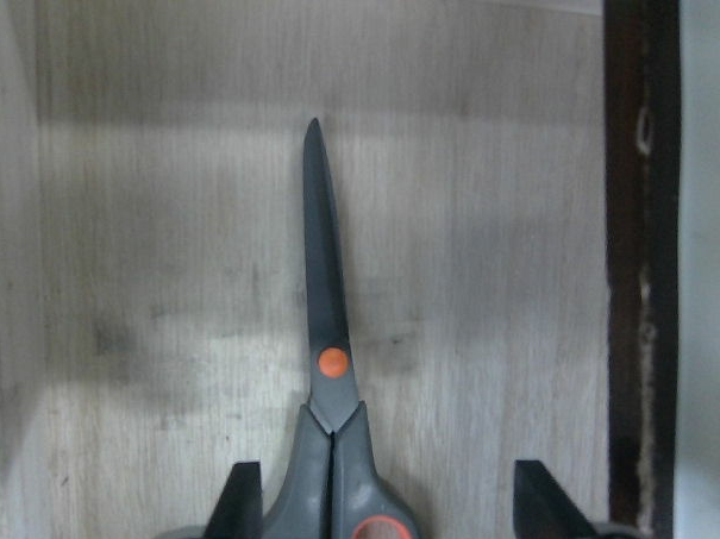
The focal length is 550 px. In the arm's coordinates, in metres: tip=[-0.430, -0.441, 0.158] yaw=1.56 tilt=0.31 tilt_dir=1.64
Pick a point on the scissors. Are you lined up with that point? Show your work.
Scissors: pixel (332, 494)
Going straight down, the gripper lands at: (351, 447)
Gap right in the image: about -0.006 m
Gap up in the image: about -0.016 m
Image right, in the arm's axes = (cos(yaw), sin(yaw)) = (cos(1.56), sin(1.56)) = (0.011, 1.000)
Image up, in the arm's axes = (-sin(yaw), cos(yaw)) = (-1.000, 0.011)
Move = gap right * image right + gap up * image up = -0.006 * (0.011, 1.000) + (-0.016) * (-1.000, 0.011) = (0.016, -0.006) m
Target = tip + move = (-0.430, -0.441) + (0.016, -0.006) = (-0.414, -0.447) m
Length of the move = sqrt(0.016^2 + (-0.006)^2) = 0.017 m
Lined up (within 0.02 m)? 0.017 < 0.02, so yes
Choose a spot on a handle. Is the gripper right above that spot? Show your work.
Handle: pixel (361, 500)
Going straight down, the gripper lands at: (351, 447)
Gap right in the image: about 0.003 m
Gap up in the image: about -0.018 m
Image right, in the arm's axes = (cos(yaw), sin(yaw)) = (cos(1.56), sin(1.56)) = (0.011, 1.000)
Image up, in the arm's axes = (-sin(yaw), cos(yaw)) = (-1.000, 0.011)
Move = gap right * image right + gap up * image up = 0.003 * (0.011, 1.000) + (-0.018) * (-1.000, 0.011) = (0.018, 0.003) m
Target = tip + move = (-0.430, -0.441) + (0.018, 0.003) = (-0.412, -0.438) m
Length of the move = sqrt(0.018^2 + 0.003^2) = 0.018 m
Lined up (within 0.02 m)? 0.018 < 0.02, so yes
